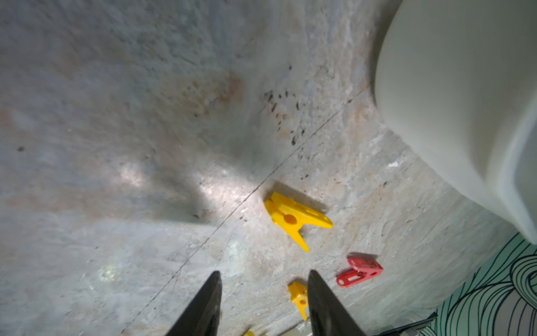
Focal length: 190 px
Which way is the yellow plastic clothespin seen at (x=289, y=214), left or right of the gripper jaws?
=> Looks like right.
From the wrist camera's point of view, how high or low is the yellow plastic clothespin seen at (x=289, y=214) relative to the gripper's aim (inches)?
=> Jog 0.5 inches up.
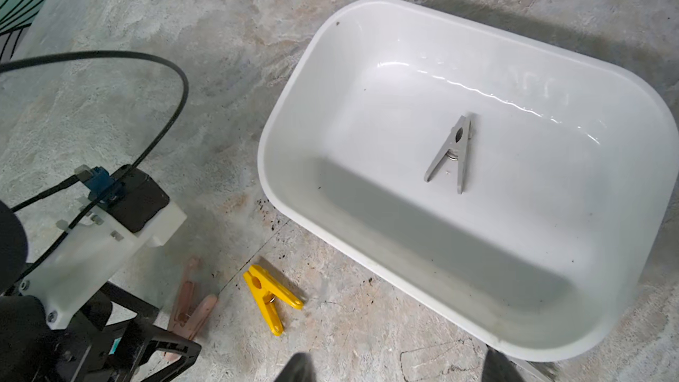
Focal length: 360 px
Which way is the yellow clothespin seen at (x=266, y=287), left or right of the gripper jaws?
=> Looks like left.
